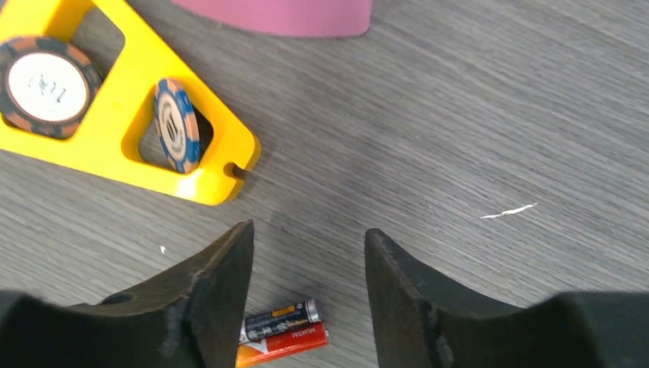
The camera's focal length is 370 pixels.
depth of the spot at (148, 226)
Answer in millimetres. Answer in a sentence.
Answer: The camera is separated from the spot at (148, 226) by 170 mm.
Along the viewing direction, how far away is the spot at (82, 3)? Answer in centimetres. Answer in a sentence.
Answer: The spot at (82, 3) lies at roughly 16.0 cm from the camera.
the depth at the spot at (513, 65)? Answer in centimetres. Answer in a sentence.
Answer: The spot at (513, 65) appears at a camera distance of 17.1 cm.
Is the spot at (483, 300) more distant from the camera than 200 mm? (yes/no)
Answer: no
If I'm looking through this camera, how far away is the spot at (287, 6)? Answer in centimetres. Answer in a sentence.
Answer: The spot at (287, 6) is at a depth of 14.9 cm.
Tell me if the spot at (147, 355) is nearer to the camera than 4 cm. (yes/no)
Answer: no
